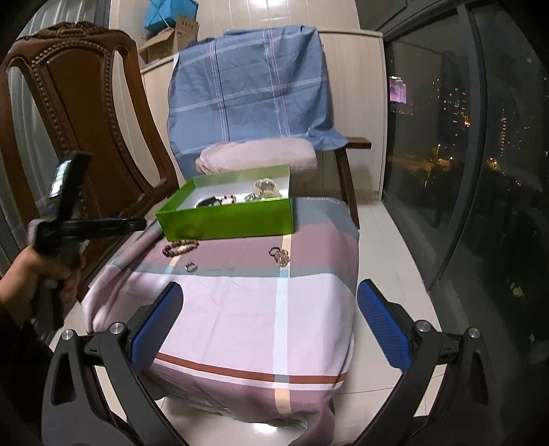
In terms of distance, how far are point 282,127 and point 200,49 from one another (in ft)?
2.38

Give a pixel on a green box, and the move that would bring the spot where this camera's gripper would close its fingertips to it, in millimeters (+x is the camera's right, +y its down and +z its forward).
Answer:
(226,223), offset (-83, -35, 255)

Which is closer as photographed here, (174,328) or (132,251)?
(174,328)

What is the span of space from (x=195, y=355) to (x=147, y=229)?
1.098ft

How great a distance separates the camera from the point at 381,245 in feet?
3.09

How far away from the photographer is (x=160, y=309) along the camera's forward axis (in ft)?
0.26

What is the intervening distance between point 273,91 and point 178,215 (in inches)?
37.79

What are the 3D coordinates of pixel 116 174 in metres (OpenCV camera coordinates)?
(-0.325, -0.102, 0.349)

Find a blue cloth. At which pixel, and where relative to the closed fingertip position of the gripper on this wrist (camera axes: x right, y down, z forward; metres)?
(250, 86), offset (-0.114, -0.795, 0.864)

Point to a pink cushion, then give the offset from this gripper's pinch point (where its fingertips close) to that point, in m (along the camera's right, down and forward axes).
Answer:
[257, 156], offset (-0.041, -0.234, 0.479)

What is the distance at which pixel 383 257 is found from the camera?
2.878 feet

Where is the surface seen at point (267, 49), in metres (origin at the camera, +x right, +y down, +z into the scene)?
(-0.023, -0.951, 0.870)

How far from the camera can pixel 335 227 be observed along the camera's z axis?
15.00 inches

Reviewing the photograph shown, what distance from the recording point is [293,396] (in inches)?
6.15

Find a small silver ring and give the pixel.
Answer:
[190, 267]

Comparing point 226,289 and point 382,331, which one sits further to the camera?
point 226,289

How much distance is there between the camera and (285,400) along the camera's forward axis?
0.507 ft

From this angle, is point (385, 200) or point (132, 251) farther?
point (385, 200)

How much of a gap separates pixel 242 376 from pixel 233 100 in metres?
1.22

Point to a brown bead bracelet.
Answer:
[180, 247]

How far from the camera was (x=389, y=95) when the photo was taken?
0.93 m

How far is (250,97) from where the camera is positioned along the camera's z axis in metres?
1.03

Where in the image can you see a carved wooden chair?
[79, 113]
